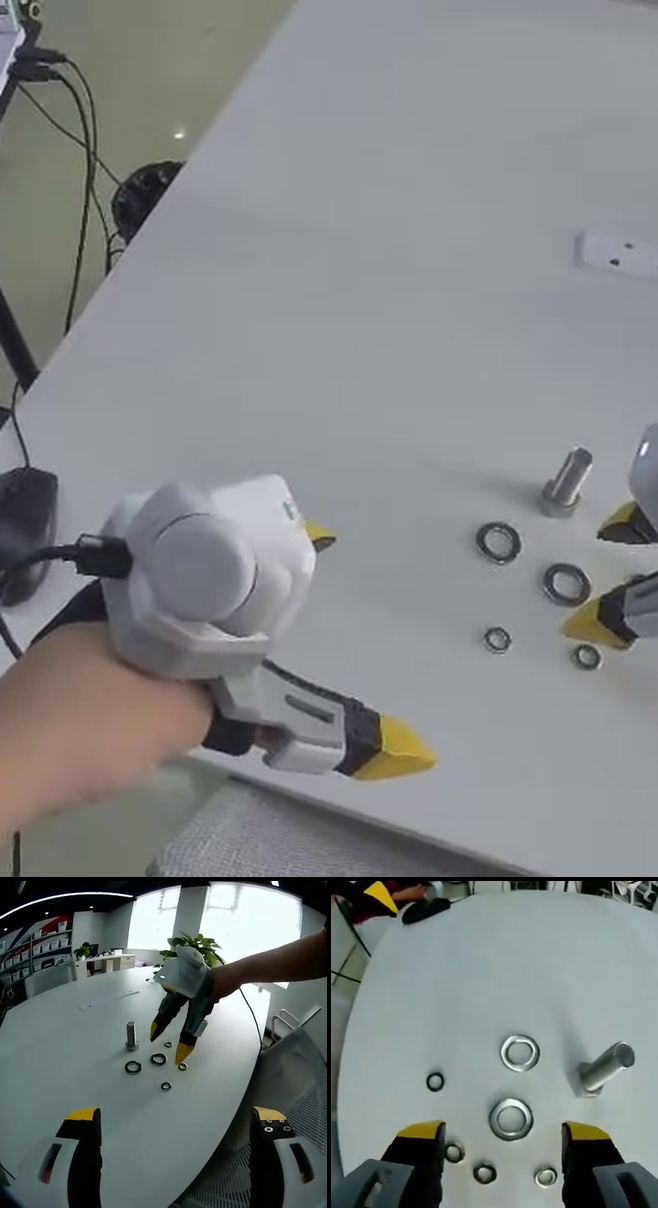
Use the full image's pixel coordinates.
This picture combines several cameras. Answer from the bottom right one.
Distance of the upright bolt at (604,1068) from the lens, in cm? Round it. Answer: Roughly 10 centimetres from the viewpoint.
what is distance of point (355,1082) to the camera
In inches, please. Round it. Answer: I'd say 6 inches.
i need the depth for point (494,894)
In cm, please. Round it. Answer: Somewhere near 34 centimetres.
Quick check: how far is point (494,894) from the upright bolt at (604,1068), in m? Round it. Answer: About 0.44 metres, straight-line.
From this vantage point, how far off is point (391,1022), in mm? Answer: Somewhere near 193 millimetres.
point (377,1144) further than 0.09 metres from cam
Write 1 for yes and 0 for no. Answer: 1
